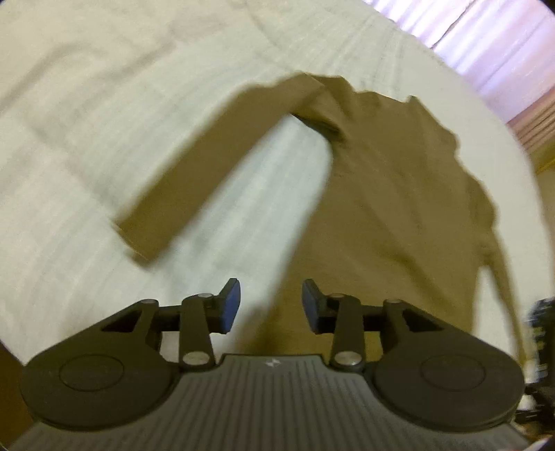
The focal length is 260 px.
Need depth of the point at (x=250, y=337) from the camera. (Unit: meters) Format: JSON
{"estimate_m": 0.206}
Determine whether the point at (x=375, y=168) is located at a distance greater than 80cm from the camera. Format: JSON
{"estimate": false}
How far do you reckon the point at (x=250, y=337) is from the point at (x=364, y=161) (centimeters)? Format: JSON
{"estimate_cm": 27.7}
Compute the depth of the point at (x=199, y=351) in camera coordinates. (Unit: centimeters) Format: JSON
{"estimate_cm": 6.5}
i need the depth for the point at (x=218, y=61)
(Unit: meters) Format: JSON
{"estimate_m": 0.327}
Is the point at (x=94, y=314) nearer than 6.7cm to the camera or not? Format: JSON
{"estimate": false}
